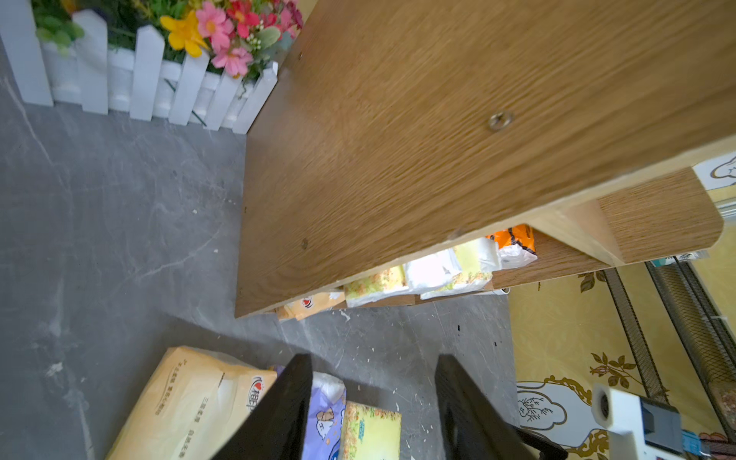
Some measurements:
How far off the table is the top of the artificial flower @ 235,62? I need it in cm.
It reaches 14.8 cm.
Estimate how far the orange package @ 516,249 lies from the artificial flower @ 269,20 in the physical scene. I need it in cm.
About 35.5 cm.
